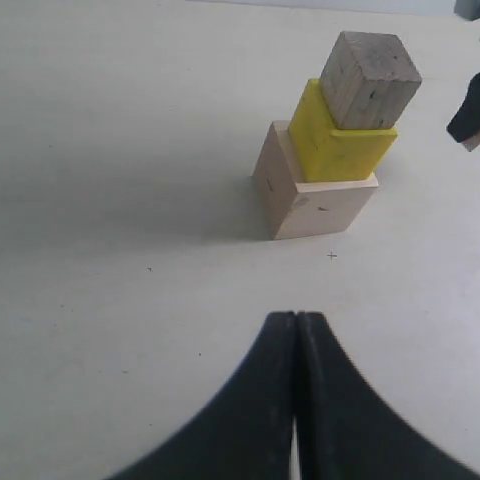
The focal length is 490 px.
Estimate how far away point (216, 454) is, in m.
0.063
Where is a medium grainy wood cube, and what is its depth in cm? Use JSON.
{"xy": [371, 79], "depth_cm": 33.3}
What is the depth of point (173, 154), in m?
0.484
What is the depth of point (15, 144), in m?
0.440
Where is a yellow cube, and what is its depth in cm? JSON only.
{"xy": [333, 154], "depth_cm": 38.4}
